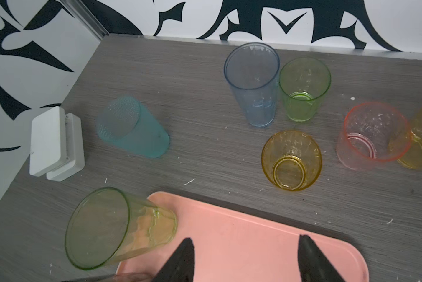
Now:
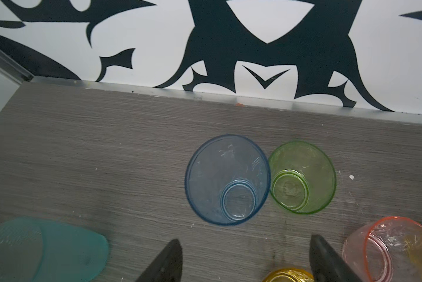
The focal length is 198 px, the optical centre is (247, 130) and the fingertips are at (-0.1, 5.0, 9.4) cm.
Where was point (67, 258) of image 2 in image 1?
[150, 127]
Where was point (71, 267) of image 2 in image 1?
[151, 135]
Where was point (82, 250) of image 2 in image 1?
[157, 128]
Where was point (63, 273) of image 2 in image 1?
[148, 135]
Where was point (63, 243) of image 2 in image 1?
[148, 116]
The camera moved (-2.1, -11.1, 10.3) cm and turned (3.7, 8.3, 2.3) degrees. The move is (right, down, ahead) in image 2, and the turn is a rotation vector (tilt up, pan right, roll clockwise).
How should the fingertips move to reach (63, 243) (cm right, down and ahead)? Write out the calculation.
Same point in image 1: (148, 116)
Lens distortion: small, but non-square pixels can throw off triangulation
Estimated depth ~ 22.1 cm
Right of the camera ~ -20.6 cm
Down from the camera ~ 11.8 cm
Offset = (right, down, depth) - fingertips = (-20.6, 11.8, 22.1) - (-0.1, 5.0, 9.4) = (-20.5, 6.8, 12.7) cm
If I closed now, would that point be between the fingertips? no
